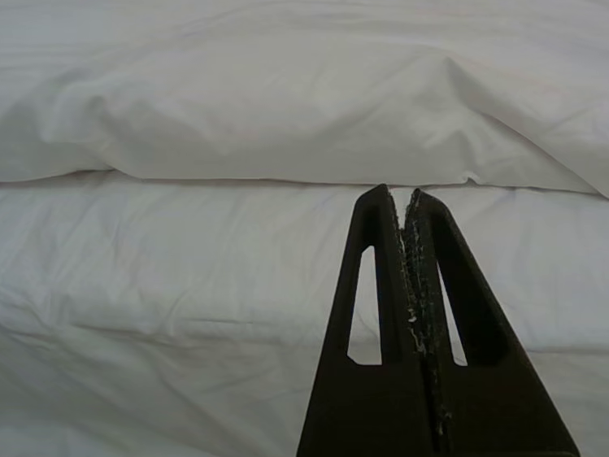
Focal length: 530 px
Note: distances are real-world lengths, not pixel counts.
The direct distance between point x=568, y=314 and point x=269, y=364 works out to 23.0 cm.
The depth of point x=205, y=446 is 51.3 cm.
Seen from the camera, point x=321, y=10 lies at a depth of 47.2 cm.
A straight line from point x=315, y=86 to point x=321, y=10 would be 10.0 cm long.
